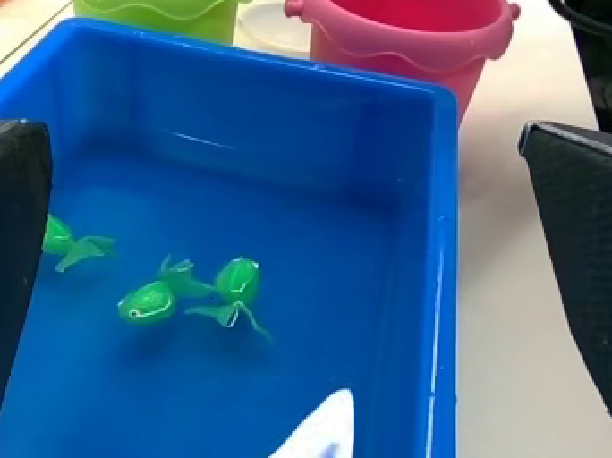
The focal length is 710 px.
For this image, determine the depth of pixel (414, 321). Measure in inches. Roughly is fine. 9
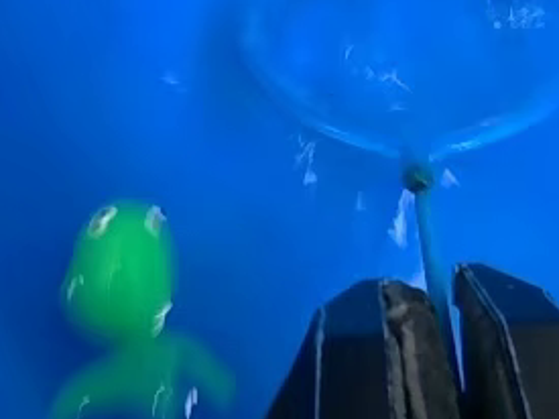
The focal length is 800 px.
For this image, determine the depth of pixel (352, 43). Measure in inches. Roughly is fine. 6
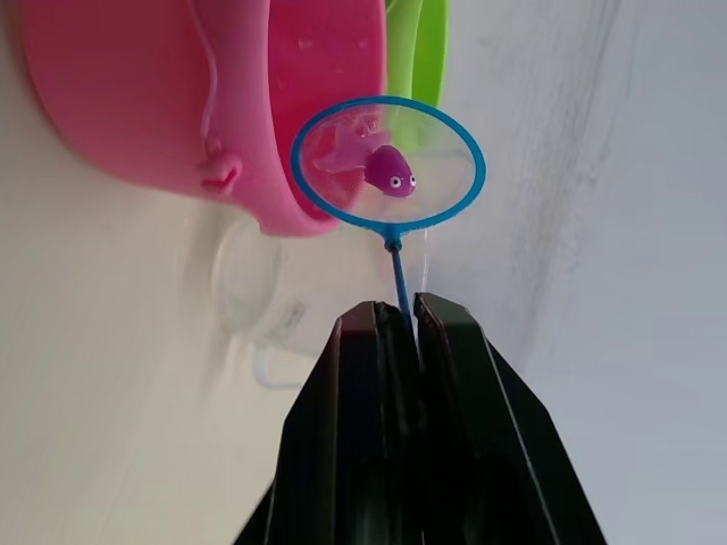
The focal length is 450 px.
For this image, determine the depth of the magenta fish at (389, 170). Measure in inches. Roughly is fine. 6
